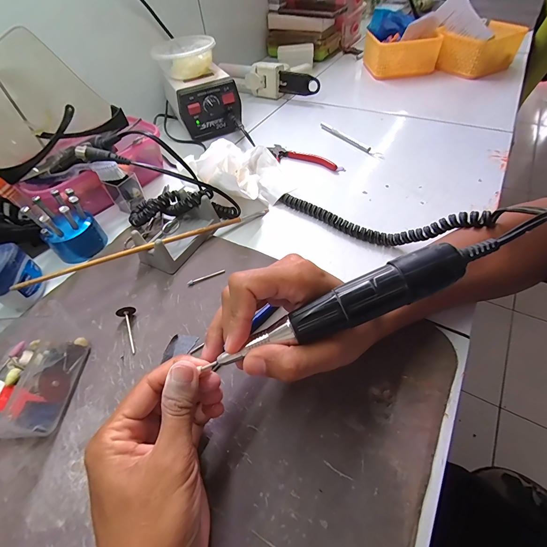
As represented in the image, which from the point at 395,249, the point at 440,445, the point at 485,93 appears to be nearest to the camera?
the point at 440,445

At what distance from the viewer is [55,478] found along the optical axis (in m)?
0.219

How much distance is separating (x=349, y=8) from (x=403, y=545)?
1.015 meters

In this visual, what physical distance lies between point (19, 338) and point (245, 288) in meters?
0.261

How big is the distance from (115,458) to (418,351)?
0.773 ft

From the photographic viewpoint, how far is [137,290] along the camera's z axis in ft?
1.065

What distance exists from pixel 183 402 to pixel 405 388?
0.172 metres

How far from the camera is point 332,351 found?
18.3cm

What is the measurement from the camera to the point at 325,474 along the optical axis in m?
0.207

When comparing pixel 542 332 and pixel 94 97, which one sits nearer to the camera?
pixel 94 97

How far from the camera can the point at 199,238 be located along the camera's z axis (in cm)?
35.8

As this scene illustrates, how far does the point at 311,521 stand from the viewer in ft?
0.630

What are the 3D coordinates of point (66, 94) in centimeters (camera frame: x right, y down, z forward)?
(-28.0, -24.2, 40.3)

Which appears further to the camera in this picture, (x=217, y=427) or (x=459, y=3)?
(x=459, y=3)

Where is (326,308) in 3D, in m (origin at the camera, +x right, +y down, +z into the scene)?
(0.031, 0.021, 0.175)

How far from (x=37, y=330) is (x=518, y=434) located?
3.906ft

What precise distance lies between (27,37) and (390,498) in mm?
590

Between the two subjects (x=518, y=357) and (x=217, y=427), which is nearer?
(x=217, y=427)

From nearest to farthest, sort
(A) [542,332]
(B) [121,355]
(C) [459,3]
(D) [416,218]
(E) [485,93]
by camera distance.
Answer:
(B) [121,355] < (D) [416,218] < (C) [459,3] < (E) [485,93] < (A) [542,332]

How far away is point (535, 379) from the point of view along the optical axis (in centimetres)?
99.7

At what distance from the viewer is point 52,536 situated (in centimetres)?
19.8

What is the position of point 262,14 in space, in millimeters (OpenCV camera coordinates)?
(-28, -651, 748)

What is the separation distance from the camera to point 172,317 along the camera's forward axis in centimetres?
29.9
